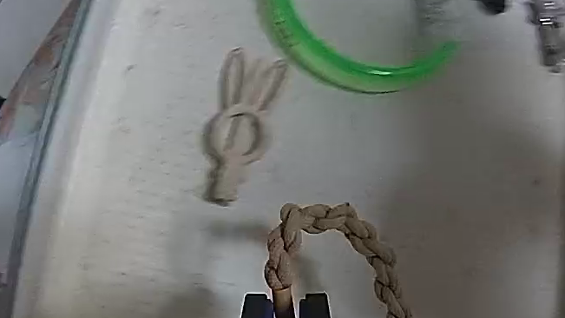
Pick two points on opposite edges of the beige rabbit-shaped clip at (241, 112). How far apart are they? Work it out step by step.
Real size ≈ 5.4 cm
Endpoints: (215, 204), (258, 57)
Size in pixels = sqrt((258 - 215)^2 + (204 - 57)^2) = 153 px
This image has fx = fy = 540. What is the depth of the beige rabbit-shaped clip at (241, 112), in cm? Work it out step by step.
Depth = focal length * real size / size in pixels = 540 * 5.4 / 153 = 19.1 cm
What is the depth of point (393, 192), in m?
0.186
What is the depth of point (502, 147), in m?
0.199
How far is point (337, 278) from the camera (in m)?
0.176
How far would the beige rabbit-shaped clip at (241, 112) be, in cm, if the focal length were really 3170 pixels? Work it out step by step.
Depth = focal length * real size / size in pixels = 3170 * 5.4 / 153 = 111.9 cm
